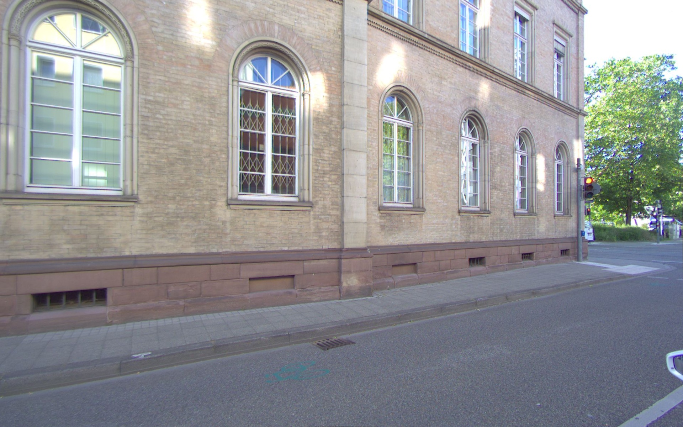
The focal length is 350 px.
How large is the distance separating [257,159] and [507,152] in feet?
27.7

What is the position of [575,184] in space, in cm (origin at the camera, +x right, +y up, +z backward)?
(932, 124, -1408)

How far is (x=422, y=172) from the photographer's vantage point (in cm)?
883

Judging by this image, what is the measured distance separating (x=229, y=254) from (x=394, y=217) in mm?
3908

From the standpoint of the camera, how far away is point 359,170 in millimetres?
7086

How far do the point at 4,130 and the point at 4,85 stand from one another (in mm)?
572

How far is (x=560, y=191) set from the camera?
46.9 feet

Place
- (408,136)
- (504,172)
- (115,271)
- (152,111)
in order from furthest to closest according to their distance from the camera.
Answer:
(504,172) > (408,136) > (152,111) > (115,271)

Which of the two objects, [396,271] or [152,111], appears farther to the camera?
[396,271]

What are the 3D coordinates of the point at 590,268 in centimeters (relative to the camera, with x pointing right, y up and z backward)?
(792, -160, -1125)

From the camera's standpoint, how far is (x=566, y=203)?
14200 millimetres

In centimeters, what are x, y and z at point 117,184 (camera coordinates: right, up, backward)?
(-349, 47, -539)

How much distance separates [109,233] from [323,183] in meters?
3.58

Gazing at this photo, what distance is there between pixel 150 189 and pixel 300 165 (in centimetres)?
254

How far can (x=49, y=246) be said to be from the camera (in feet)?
15.9

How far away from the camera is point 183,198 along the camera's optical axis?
221 inches

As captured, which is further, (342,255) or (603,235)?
(603,235)

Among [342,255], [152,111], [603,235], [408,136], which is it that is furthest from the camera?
[603,235]

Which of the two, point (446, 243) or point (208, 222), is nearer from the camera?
point (208, 222)

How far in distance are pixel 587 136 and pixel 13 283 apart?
3311cm

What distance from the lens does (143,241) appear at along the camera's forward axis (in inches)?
211

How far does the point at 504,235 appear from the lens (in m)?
11.2

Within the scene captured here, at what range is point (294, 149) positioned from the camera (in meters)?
6.73
